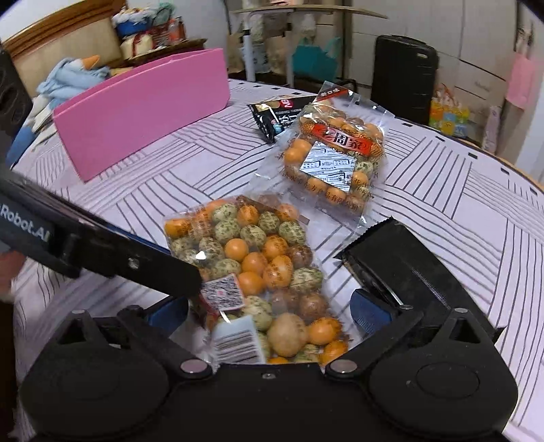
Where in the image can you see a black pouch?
(397,258)

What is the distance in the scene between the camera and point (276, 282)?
0.433ft

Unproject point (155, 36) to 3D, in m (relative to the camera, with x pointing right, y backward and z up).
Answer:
(-0.680, -1.069, 1.200)

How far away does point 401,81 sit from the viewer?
3.504 ft

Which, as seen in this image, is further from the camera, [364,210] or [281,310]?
[364,210]

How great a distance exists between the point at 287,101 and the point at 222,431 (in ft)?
1.066

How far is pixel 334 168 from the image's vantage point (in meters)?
0.185

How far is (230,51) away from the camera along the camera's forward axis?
1.560 metres

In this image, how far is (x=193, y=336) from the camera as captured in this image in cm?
13.3

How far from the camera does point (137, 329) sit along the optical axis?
0.227 ft

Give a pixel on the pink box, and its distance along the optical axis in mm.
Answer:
(146,108), 299 mm

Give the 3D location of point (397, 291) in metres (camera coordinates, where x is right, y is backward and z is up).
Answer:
(0.072, -0.126, -0.031)

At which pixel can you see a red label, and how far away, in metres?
(341, 139), 0.207 metres

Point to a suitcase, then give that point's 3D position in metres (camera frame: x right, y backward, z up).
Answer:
(404, 75), at (0.742, -1.025, 0.867)

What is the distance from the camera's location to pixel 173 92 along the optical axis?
0.315 meters

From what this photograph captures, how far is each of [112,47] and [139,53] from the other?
0.186 m

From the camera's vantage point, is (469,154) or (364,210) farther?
(469,154)

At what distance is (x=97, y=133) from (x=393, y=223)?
14.04 inches

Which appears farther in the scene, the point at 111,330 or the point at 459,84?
the point at 459,84

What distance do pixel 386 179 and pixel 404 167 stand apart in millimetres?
37

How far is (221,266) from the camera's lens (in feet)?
0.438
